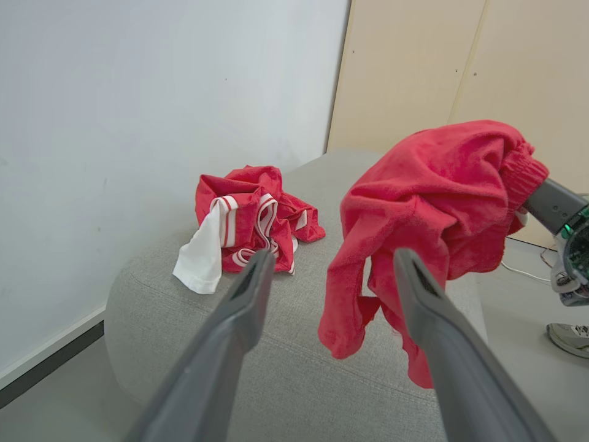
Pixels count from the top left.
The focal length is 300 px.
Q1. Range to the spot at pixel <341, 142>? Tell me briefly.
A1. Estimated at 60.5 in.

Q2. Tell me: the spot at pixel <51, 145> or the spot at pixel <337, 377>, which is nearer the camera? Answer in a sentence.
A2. That would be the spot at pixel <337, 377>.

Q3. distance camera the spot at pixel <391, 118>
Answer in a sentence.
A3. The spot at pixel <391, 118> sits about 55.1 in away.

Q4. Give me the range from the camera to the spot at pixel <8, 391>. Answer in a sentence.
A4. That's 21.4 in.

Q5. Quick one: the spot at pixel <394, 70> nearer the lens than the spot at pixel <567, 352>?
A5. Nope

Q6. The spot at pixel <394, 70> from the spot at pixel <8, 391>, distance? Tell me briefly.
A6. About 62.3 in.

